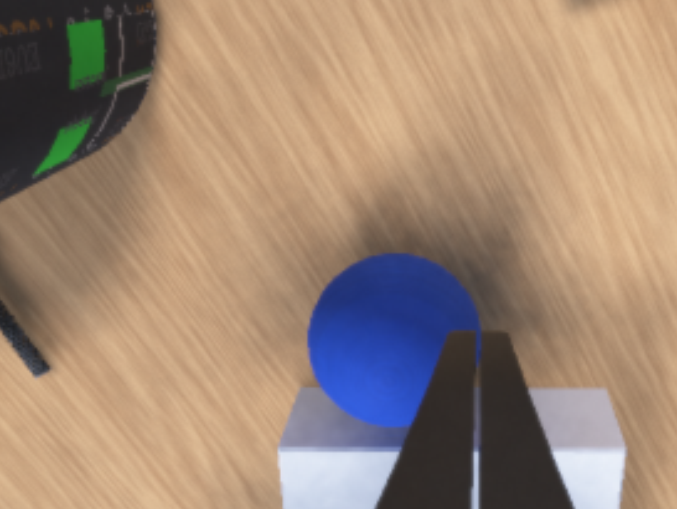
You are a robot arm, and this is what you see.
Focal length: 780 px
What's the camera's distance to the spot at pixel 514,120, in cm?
Around 19.3 cm
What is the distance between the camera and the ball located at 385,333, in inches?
Around 6.8 in
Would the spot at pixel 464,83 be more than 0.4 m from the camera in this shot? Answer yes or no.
No
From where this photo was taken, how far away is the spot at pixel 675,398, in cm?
Around 21.2 cm
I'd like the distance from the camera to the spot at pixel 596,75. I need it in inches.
Around 7.3 in
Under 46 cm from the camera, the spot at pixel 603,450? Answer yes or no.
Yes
